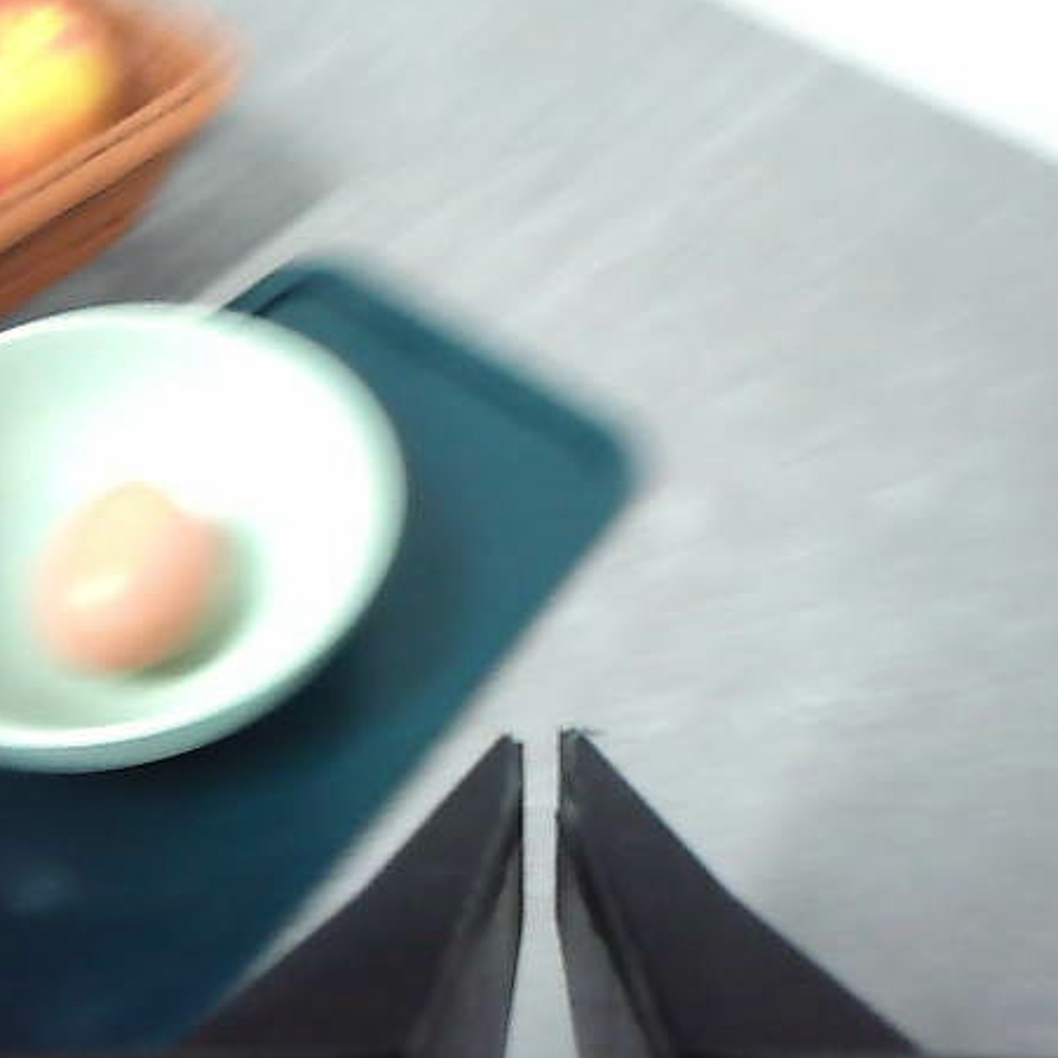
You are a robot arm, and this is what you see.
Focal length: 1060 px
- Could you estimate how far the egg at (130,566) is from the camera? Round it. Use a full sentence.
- Relative to the camera, the egg at (130,566) sits at a depth of 28 cm.
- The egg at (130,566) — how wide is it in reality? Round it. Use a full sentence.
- From the image, the width of the egg at (130,566) is estimated at 5 cm.
